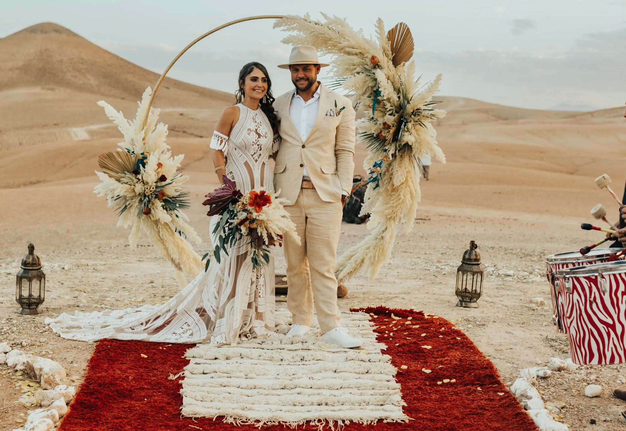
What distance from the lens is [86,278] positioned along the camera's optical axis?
30.8 ft

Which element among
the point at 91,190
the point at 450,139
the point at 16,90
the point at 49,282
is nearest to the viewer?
the point at 49,282

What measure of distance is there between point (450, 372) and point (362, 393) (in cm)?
87

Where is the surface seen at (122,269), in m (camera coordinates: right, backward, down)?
(-2.31, -10.07, 0.64)

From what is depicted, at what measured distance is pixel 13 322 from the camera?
7.13 m

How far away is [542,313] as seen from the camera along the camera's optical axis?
7999 millimetres

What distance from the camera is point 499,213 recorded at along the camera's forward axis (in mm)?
16426

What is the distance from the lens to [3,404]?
17.4 feet

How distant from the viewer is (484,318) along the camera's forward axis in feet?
25.2

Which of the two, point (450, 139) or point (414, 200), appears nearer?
point (414, 200)

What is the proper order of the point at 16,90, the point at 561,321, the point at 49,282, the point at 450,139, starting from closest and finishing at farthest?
the point at 561,321, the point at 49,282, the point at 450,139, the point at 16,90

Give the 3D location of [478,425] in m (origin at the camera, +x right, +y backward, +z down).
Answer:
(0.99, -5.13, 1.26)

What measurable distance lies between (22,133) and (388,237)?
111 ft

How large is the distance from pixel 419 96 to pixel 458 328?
202cm

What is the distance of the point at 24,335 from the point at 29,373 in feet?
3.23

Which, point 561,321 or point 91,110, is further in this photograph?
point 91,110

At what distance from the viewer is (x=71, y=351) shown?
6306mm

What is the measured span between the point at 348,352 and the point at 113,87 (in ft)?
228

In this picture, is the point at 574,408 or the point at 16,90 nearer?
the point at 574,408

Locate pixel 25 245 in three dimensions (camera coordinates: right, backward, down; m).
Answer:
(-4.13, -11.92, 0.43)

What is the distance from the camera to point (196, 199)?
16.2 m

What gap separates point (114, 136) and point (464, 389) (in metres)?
29.7

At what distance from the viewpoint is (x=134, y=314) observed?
724 centimetres
